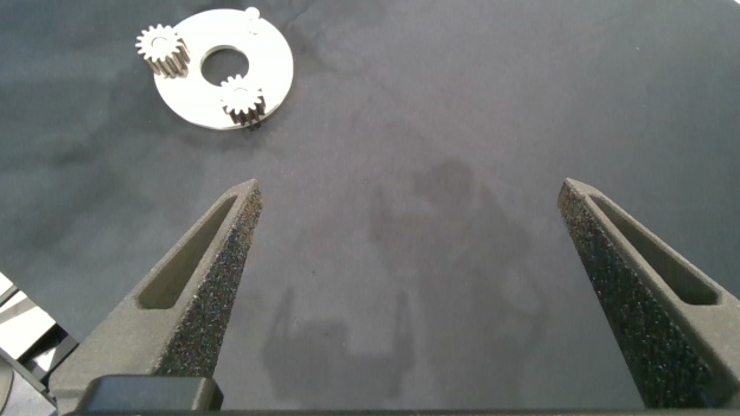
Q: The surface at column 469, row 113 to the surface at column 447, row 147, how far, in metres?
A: The straight-line distance between the surface at column 469, row 113 and the surface at column 447, row 147 is 0.049 metres.
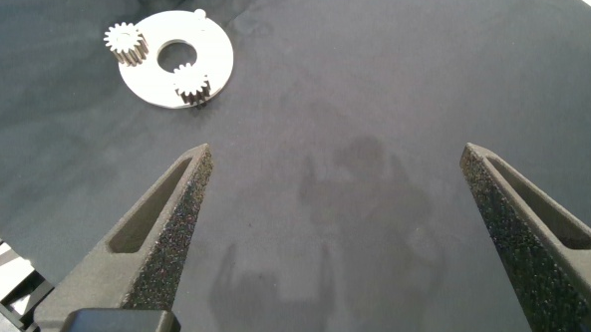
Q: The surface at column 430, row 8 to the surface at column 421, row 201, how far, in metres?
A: The straight-line distance between the surface at column 430, row 8 and the surface at column 421, row 201 is 0.302 metres.
